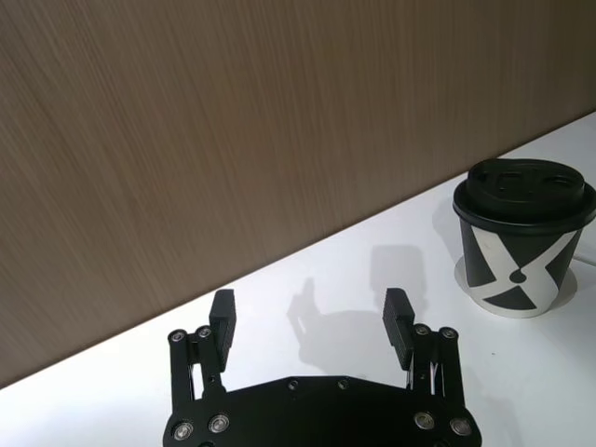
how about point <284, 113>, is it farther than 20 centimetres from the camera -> yes
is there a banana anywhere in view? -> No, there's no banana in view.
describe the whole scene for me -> A black two-finger gripper is open over a white surface, with nothing between its fingers. A dark cup with a black lid and a white crossing pattern stands off to the right. Behind it all is a brown wood-grain panel, and shadows fall on the white surface.
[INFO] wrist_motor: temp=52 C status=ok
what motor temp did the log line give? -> The log line gives a wrist motor temperature of 52 C.
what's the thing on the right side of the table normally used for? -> It's a lidded paper cup, normally used for hot drinks like coffee.
